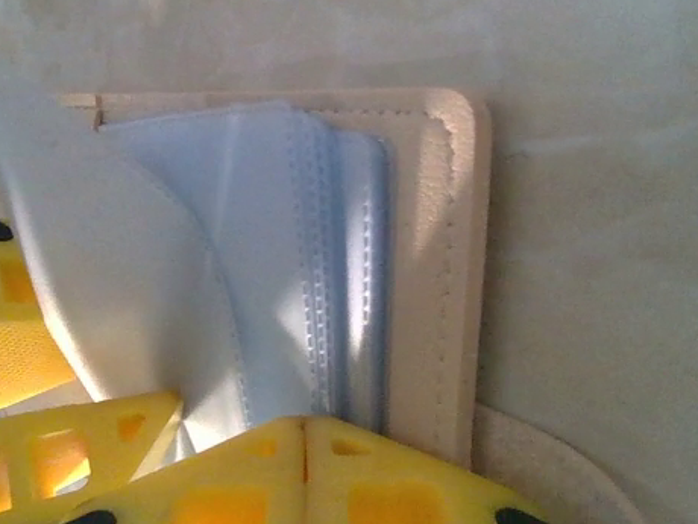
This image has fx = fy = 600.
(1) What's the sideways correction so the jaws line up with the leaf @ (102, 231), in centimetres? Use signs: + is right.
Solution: -4
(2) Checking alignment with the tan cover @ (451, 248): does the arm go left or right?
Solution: right
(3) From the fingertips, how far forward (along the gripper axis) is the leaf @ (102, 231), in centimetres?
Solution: 3
